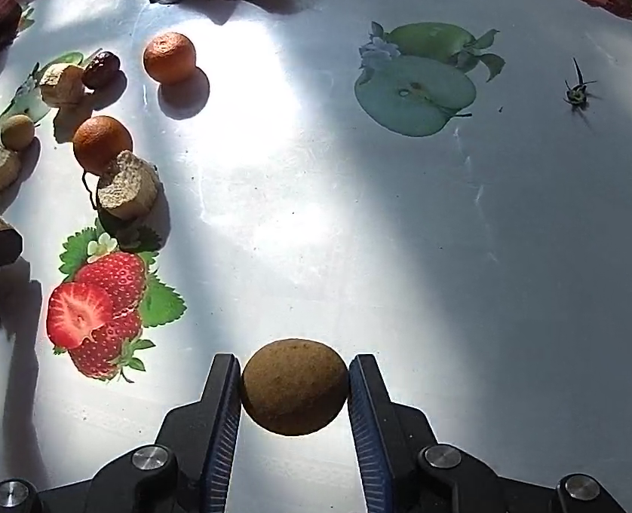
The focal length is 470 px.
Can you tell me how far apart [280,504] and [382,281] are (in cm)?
9.1

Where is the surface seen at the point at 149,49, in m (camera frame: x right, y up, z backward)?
(-0.093, 0.118, -0.234)

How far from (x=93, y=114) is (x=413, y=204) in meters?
0.202

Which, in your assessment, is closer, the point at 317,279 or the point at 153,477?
the point at 153,477

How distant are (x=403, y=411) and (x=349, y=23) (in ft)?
0.767

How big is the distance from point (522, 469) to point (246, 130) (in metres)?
0.193

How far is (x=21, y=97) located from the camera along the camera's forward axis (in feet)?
0.952

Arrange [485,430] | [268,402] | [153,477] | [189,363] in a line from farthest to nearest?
[189,363]
[485,430]
[268,402]
[153,477]

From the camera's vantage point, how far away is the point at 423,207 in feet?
0.621

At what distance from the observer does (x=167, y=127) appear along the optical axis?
236 mm

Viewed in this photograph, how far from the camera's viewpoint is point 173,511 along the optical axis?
0.210ft

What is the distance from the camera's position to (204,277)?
0.192 m

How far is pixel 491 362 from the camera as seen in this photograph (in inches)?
6.18

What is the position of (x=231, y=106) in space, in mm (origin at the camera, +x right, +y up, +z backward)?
(-44, 79, -234)

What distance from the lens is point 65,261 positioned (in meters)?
0.209

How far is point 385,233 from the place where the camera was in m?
0.187

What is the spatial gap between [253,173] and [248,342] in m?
0.080

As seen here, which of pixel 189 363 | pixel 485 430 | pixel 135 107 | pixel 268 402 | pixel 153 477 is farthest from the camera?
pixel 135 107

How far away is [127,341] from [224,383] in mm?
104

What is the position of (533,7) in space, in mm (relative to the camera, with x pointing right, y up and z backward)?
(139, 154, -239)

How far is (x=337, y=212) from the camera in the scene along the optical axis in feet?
0.640

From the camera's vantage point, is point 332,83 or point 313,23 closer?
point 332,83

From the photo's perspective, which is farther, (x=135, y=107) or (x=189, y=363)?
(x=135, y=107)
